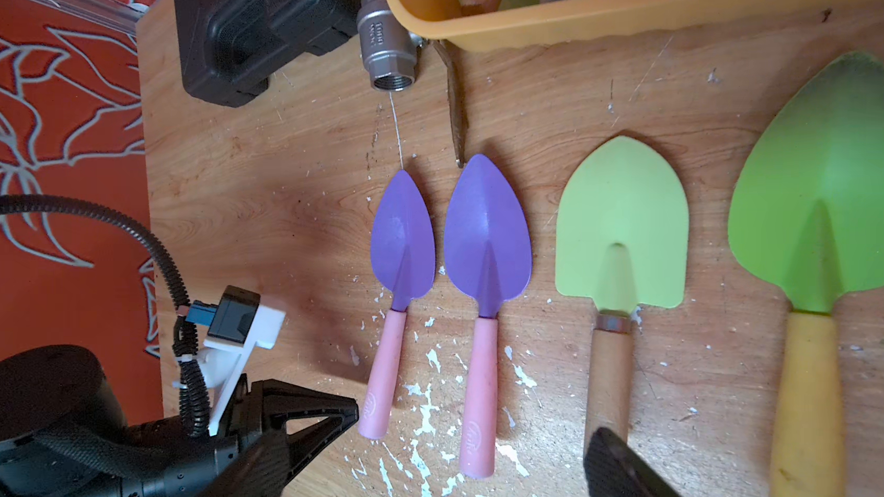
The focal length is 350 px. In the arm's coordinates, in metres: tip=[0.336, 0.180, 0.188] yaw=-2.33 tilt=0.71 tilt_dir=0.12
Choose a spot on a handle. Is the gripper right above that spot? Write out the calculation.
Handle: at (808, 434)
Where the gripper would land: (578, 322)
Offset right in the image ≈ 0.106 m
Offset up in the image ≈ -0.030 m
Image right, in the arm's axes = (cos(yaw), sin(yaw)) = (cos(-2.33), sin(-2.33)) = (-0.688, -0.725)
Image up, in the arm's axes = (-sin(yaw), cos(yaw)) = (0.725, -0.688)
Move = offset right × image right + offset up × image up = 0.106 × (-0.688, -0.725) + (-0.030) × (0.725, -0.688) = (-0.095, -0.056) m
Goal = tip + move = (0.336, 0.180) + (-0.095, -0.056) = (0.241, 0.124) m
Distance to move = √((-0.095)² + (-0.056)²) = 0.110 m
Lined up (within 0.02 m)? 0.110 ≥ 0.02, so no
